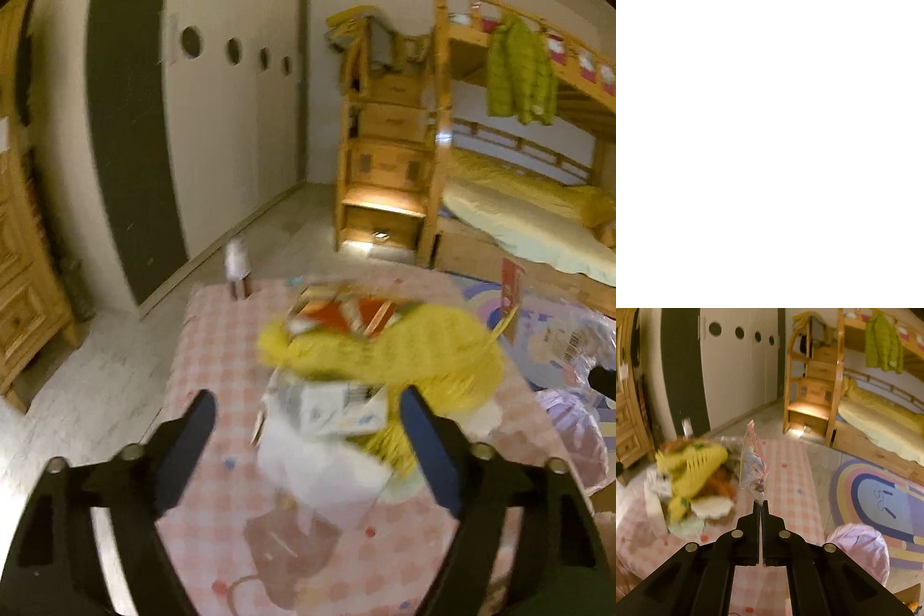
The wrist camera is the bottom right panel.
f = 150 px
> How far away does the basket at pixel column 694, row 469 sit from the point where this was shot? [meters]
0.193
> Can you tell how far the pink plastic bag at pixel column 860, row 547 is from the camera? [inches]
15.2
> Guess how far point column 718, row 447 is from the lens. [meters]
0.229
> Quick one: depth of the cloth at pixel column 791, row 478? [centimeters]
34.9
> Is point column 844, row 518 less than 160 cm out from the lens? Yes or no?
Yes
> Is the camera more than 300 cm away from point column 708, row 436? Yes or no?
No
